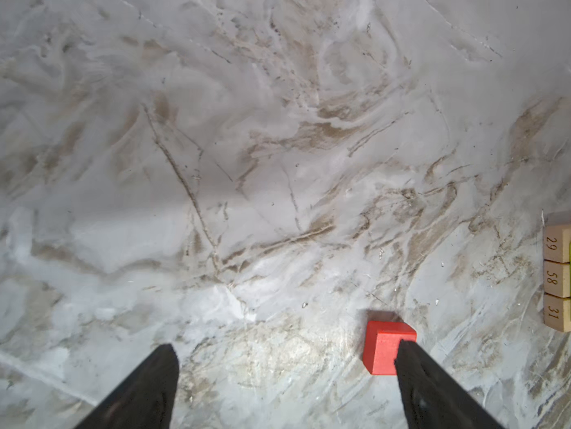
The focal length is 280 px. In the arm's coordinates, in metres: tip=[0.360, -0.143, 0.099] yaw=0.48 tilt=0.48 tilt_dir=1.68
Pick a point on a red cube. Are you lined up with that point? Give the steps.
Red cube: pixel (385, 335)
Going straight down, the gripper lands at: (260, 282)
Gap right in the image: about 0.082 m
Gap up in the image: about -0.035 m
Image right, in the arm's axes = (cos(yaw), sin(yaw)) = (cos(0.48), sin(0.48)) = (0.887, 0.462)
Image up, in the arm's axes = (-sin(yaw), cos(yaw)) = (-0.462, 0.887)
Move = gap right * image right + gap up * image up = 0.082 * (0.887, 0.462) + (-0.035) * (-0.462, 0.887) = (0.089, 0.007) m
Goal = tip + move = (0.360, -0.143) + (0.089, 0.007) = (0.449, -0.136) m
Length of the move = sqrt(0.089^2 + 0.007^2) = 0.089 m
Lined up (within 0.02 m)? 0.089 >= 0.02, so no
